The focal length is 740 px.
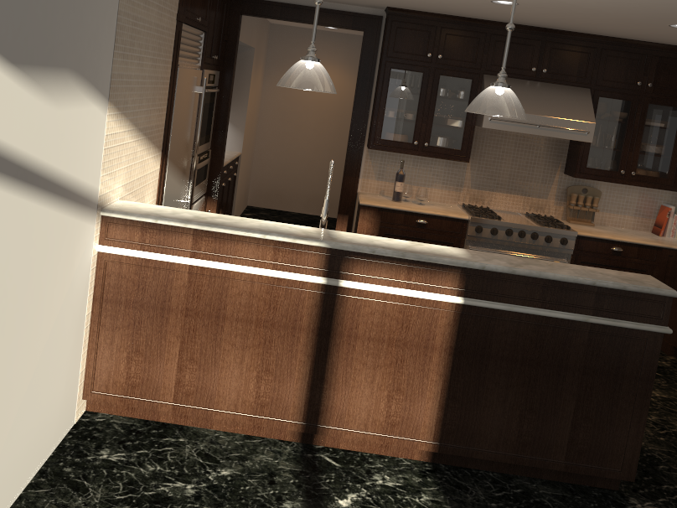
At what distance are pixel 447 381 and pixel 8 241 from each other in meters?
2.22

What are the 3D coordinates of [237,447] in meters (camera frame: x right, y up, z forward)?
(-0.51, -0.96, 3.83)

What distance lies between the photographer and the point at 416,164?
688 cm

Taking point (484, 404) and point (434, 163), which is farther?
point (434, 163)

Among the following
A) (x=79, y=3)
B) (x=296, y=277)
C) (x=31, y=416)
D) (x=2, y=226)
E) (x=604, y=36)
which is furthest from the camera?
(x=604, y=36)

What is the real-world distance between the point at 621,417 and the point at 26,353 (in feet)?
9.28

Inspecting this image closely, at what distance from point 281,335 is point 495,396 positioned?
111 cm

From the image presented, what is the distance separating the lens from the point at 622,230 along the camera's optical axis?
6847 mm

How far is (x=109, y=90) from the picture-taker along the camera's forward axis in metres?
3.41

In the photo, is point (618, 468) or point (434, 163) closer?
point (618, 468)

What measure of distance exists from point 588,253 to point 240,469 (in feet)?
13.0

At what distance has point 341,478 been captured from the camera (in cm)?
370

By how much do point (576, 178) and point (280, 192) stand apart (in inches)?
185

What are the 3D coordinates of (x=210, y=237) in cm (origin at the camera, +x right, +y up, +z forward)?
(-63, 8, 365)

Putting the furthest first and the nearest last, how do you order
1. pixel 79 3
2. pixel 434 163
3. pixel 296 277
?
pixel 434 163 > pixel 296 277 > pixel 79 3

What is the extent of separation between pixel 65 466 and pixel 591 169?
4999 mm

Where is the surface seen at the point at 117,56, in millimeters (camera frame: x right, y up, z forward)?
(-1063, 945, 3441)

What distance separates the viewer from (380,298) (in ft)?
12.2

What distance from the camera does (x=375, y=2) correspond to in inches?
241

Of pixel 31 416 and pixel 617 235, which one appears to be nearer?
pixel 31 416

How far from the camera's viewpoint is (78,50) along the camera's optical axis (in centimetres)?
291

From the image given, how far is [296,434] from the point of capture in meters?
3.96

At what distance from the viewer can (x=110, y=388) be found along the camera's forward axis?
12.6ft
